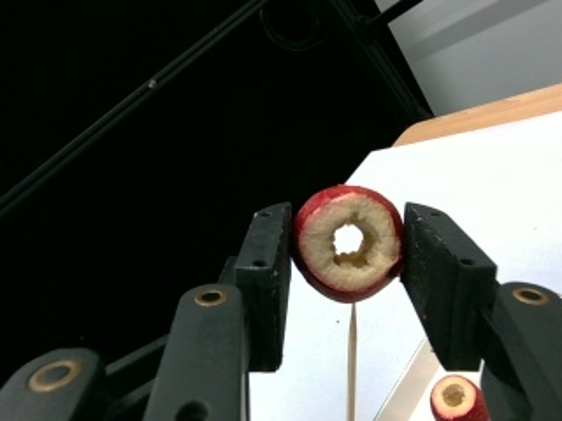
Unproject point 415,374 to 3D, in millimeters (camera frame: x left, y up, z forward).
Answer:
(-88, -107, 242)

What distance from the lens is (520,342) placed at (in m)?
0.055

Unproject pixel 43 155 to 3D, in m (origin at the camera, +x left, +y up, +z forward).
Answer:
(0.658, 0.154, 1.123)

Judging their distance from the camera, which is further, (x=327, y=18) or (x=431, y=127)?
(x=327, y=18)

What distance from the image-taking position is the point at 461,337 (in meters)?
0.072

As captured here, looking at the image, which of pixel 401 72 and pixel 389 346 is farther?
pixel 401 72

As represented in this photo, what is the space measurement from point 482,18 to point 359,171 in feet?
3.702

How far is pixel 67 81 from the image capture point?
44.57 inches

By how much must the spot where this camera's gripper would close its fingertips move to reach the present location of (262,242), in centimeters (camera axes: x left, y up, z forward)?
(2.3, -0.1, -2.8)

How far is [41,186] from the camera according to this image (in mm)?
1121

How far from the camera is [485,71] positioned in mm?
1438

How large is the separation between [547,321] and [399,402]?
0.209 meters

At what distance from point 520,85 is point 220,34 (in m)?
1.125

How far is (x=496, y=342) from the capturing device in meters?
0.063

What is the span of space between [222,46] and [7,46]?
0.584 metres

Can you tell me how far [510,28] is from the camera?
1.279 m

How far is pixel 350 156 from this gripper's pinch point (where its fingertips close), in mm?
1456

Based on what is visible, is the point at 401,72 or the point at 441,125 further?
the point at 401,72

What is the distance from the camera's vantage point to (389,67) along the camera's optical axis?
146.3 centimetres

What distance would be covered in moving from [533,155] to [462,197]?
0.073m

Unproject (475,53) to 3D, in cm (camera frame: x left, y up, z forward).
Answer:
(-75.9, 61.5, 142.0)

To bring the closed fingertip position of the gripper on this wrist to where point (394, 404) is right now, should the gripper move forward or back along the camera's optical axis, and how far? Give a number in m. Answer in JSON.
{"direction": "forward", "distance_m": 0.124}

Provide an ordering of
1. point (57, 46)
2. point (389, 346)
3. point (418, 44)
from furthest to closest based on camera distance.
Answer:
point (418, 44) → point (57, 46) → point (389, 346)

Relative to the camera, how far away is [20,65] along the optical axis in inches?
42.78

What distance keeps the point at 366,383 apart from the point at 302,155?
1206 millimetres

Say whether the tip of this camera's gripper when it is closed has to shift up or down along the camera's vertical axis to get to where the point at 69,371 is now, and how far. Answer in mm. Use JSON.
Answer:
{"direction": "down", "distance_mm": 17}

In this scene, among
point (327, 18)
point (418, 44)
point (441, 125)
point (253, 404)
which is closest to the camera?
point (253, 404)
